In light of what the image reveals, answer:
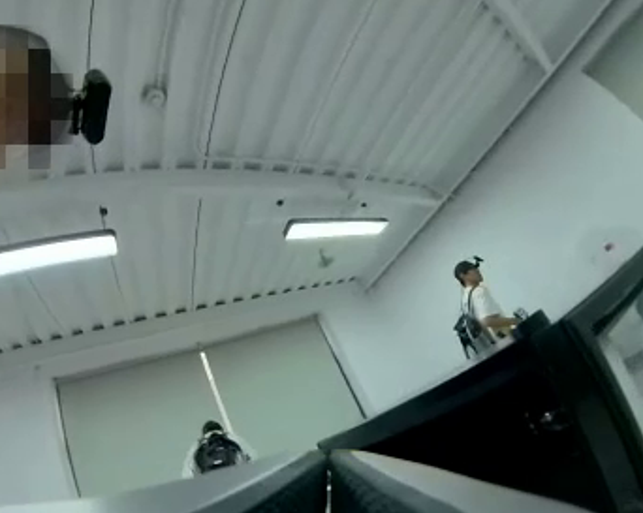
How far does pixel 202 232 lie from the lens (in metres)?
2.36

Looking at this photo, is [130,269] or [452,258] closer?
[130,269]

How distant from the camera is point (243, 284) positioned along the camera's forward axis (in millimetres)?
3266

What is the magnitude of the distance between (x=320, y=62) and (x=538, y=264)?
2616 millimetres

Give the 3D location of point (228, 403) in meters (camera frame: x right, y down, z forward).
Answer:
(-1.088, 1.648, 2.888)

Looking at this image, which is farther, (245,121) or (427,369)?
(427,369)

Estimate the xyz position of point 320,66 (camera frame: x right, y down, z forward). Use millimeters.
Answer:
(-10, -1216, 1713)

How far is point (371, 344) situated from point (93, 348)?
349.3cm

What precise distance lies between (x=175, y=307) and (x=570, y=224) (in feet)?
13.59

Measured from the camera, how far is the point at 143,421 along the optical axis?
238.9 centimetres

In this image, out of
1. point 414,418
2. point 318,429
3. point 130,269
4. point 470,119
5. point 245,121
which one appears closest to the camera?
point 414,418

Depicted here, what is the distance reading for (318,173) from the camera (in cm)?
245.8

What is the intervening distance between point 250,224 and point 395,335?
268.3 centimetres

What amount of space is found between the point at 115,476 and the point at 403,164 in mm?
4261

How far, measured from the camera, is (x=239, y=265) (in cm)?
295.2

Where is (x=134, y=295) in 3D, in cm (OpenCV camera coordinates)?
(-182.8, 32.7, 248.7)

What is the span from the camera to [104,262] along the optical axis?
2.02 meters

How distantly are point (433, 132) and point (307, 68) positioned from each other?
145.2cm

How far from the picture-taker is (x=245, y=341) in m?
3.49

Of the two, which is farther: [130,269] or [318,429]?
[318,429]

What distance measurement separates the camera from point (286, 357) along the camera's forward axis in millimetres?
3557

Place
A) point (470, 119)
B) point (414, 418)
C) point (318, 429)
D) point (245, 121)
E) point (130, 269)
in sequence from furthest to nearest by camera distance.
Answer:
point (318, 429)
point (470, 119)
point (130, 269)
point (245, 121)
point (414, 418)

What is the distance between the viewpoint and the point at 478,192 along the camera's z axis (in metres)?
2.99
